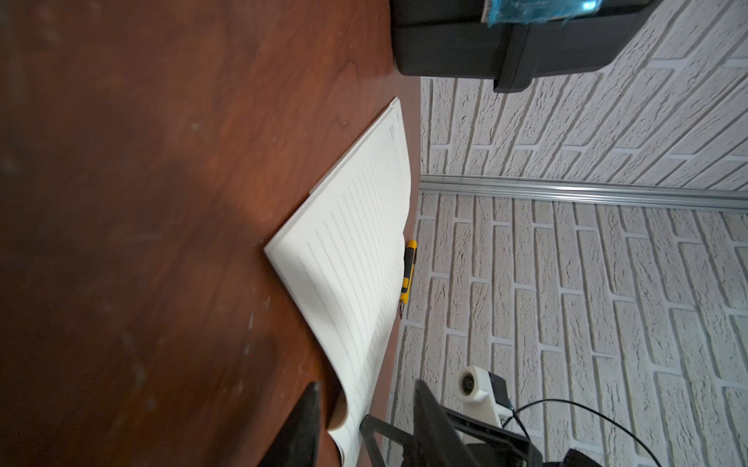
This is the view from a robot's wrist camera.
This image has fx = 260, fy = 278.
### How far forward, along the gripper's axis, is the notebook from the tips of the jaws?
Close to 5.7 cm.

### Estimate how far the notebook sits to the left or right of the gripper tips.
1.7 cm to the left, approximately.

